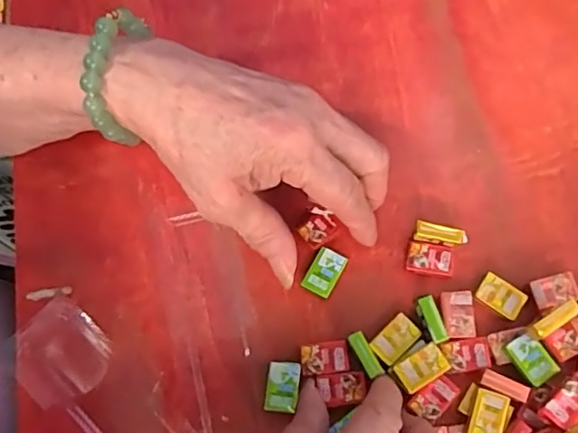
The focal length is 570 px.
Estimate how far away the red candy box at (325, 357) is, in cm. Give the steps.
Opposite edges: (300, 362), (348, 353)
Actual size ≈ 2.6 cm
Apparent size = √((348 - 300)² + (362 - 353)²) = 49 px
Distance from the camera = focal length · actual size / apparent size = 570 · 2.6 / 49 = 30.2 cm
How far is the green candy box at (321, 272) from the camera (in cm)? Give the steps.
Opposite edges: (336, 252), (312, 293)
Actual size ≈ 2.6 cm
Apparent size = √((336 - 312)² + (293 - 252)²) = 48 px
Distance from the camera = focal length · actual size / apparent size = 570 · 2.6 / 48 = 30.9 cm
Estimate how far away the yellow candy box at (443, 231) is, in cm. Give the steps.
Opposite edges: (414, 229), (467, 241)
Actual size ≈ 3.0 cm
Apparent size = √((467 - 414)² + (241 - 229)²) = 54 px
Distance from the camera = focal length · actual size / apparent size = 570 · 3.0 / 54 = 31.7 cm
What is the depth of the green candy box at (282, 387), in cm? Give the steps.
Opposite edges: (286, 361), (279, 413)
Actual size ≈ 2.7 cm
Apparent size = √((286 - 279)² + (413 - 361)²) = 52 px
Distance from the camera = focal length · actual size / apparent size = 570 · 2.7 / 52 = 29.6 cm
